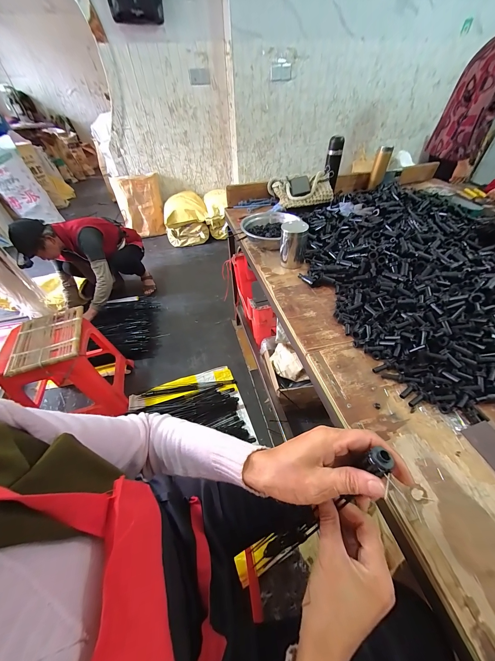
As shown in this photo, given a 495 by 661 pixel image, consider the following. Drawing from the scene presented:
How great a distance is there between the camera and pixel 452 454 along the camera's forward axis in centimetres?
37.3

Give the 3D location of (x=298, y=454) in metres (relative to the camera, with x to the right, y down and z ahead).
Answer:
(0.050, 0.121, 0.231)

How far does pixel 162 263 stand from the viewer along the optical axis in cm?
202.6

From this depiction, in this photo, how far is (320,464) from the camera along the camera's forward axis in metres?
0.227

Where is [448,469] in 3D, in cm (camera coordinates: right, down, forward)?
(30.3, 21.0, 35.8)

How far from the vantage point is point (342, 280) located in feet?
2.182

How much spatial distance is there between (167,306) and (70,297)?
0.631 m

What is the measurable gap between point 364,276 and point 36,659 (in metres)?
0.754

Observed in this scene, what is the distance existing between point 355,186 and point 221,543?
141.7cm

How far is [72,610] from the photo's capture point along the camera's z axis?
0.536 feet

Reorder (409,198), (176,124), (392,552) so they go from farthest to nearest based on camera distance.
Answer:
(176,124) > (409,198) > (392,552)

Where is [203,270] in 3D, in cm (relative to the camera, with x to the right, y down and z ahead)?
(-39.6, -54.2, 215.3)

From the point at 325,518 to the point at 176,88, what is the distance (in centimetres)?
288.1

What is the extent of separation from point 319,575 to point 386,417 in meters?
0.269

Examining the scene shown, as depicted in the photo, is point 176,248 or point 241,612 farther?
point 176,248

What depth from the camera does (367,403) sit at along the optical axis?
43.6 cm

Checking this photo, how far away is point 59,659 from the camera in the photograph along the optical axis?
0.145m

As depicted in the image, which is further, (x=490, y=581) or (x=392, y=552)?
(x=392, y=552)

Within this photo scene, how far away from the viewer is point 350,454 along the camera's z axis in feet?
0.743

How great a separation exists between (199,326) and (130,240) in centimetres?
77.6

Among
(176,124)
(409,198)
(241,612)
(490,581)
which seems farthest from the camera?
(176,124)

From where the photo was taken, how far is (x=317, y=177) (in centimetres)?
99.5

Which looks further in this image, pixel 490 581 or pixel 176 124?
pixel 176 124
